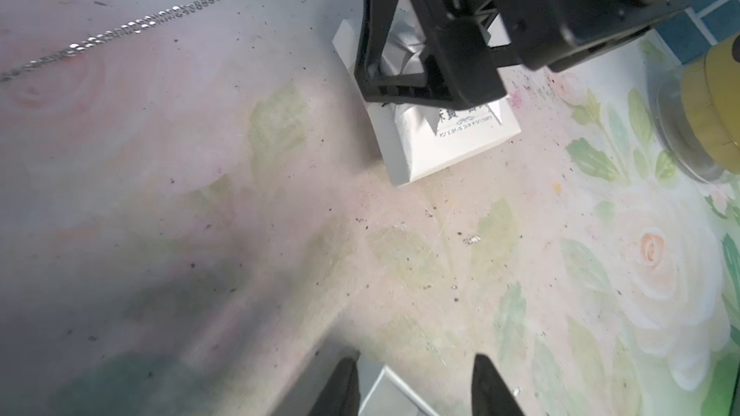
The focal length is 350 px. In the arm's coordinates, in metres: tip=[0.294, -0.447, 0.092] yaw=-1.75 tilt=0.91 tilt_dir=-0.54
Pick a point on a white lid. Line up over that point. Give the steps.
White lid: pixel (444, 134)
Spot straight below the gripper: (346, 339)
Offset right in the picture ≈ 0.033 m
Offset up in the picture ≈ 0.084 m
Picture right, in the arm's axes = (cos(yaw), sin(yaw)) = (cos(-1.75), sin(-1.75)) = (-0.178, -0.984)
Picture up, in the arm's axes = (-sin(yaw), cos(yaw)) = (0.984, -0.178)
Move = offset right · picture right + offset up · picture up = 0.033 · (-0.178, -0.984) + 0.084 · (0.984, -0.178) = (0.077, -0.047) m
Target = tip + move = (0.294, -0.447) + (0.077, -0.047) = (0.371, -0.494) m
Distance to move = √(0.077² + (-0.047)²) = 0.090 m
Lined up before moving (within 0.02 m)? 0.090 ≥ 0.02, so no
